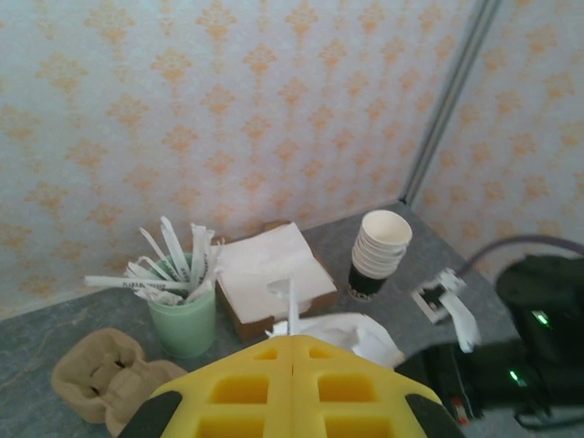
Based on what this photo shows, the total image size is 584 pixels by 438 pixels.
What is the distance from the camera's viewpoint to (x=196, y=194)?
27.58 inches

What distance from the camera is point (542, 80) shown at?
0.678 meters

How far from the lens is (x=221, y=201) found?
29.23 inches

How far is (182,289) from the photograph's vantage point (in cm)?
57.5

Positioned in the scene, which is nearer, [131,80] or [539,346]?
[539,346]

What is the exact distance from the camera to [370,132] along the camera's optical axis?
0.826 m

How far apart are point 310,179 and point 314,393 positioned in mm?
777

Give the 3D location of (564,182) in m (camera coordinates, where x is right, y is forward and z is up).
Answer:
(0.538, 0.690, 0.073)

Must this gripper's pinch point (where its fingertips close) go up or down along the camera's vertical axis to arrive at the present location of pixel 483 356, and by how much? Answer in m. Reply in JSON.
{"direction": "down", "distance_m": 0.089}

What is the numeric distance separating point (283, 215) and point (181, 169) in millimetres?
295

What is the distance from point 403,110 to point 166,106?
53.7 cm

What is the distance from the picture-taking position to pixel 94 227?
2.094 feet

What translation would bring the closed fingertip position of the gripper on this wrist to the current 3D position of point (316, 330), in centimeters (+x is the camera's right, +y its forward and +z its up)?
(3.2, 32.2, -9.4)

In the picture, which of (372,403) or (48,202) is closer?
(372,403)

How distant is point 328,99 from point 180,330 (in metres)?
0.502

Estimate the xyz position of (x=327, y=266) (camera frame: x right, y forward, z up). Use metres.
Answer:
(0.081, 0.739, -0.097)

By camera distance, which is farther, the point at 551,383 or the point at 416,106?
the point at 416,106

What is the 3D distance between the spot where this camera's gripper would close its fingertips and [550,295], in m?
0.247

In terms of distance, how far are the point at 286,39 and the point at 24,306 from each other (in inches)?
26.35

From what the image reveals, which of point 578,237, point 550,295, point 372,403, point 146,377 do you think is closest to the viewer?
point 372,403

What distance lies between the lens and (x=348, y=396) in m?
0.072

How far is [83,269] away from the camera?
68.1 centimetres

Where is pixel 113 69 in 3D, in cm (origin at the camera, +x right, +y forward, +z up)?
(-24.2, 49.5, 20.9)

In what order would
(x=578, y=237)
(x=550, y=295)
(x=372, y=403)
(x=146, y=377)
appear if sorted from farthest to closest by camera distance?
1. (x=578, y=237)
2. (x=146, y=377)
3. (x=550, y=295)
4. (x=372, y=403)

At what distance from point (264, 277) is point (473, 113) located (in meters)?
0.603

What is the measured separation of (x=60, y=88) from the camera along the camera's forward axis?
1.573 feet

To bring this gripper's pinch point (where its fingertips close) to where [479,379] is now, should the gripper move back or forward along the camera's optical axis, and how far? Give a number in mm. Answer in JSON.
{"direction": "forward", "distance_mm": 221}
